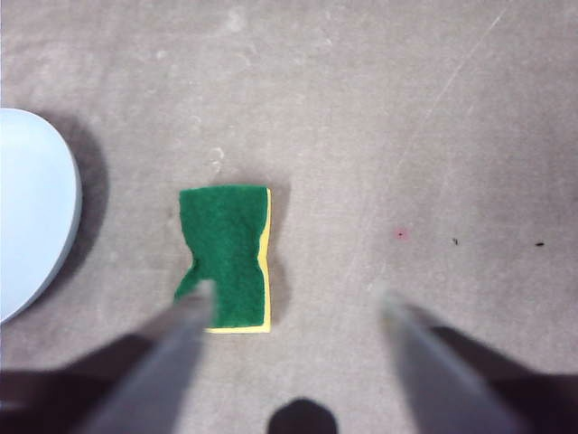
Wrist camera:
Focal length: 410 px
Operator check: the sponge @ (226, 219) left or right of TCP? Answer in JSON.
=> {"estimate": "left"}
How far to go forward till I'm level with the sponge, in inches? Answer in JSON.
=> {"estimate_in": 6.0}
